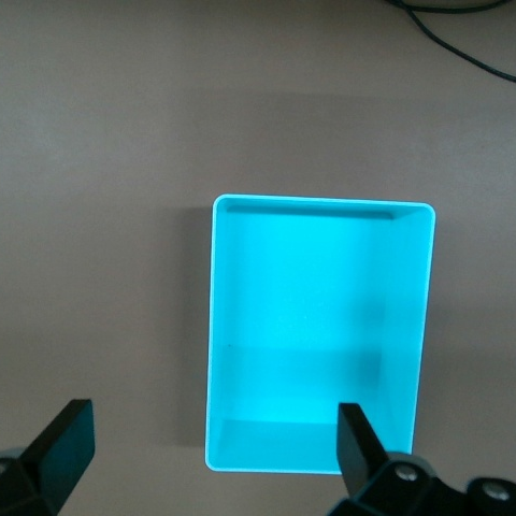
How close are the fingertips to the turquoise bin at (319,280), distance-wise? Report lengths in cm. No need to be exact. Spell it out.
Forty-one centimetres.
